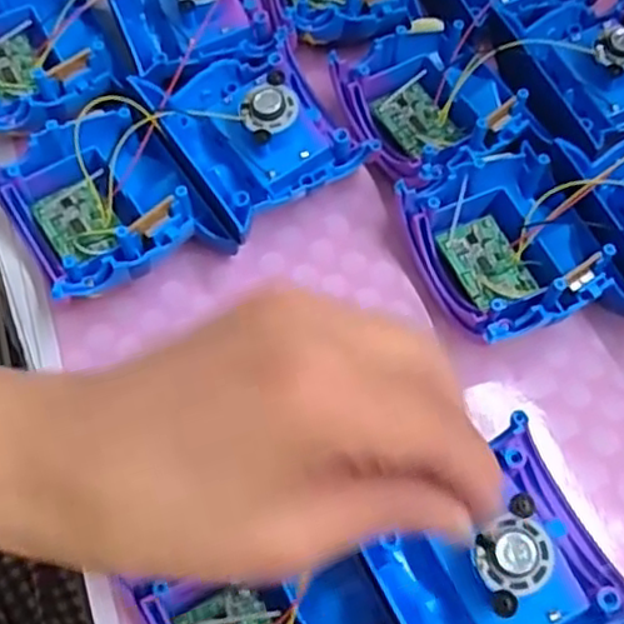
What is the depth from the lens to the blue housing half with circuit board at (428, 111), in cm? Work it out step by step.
Edges: (351, 124), (495, 67)
Physical size parallel to the image plane ≈ 7.6 cm
Size in the image = √((495 - 351)² + (124 - 67)²) = 155 px
Focal length ≈ 780 px
Distance from the camera = focal length · physical size / size in the image = 780 · 7.6 / 155 = 38.2 cm
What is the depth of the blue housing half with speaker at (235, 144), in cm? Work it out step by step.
Edges: (137, 78), (238, 244)
Physical size parallel to the image plane ≈ 9.1 cm
Size in the image = √((238 - 137)² + (244 - 78)²) = 194 px
Distance from the camera = focal length · physical size / size in the image = 780 · 9.1 / 194 = 36.6 cm
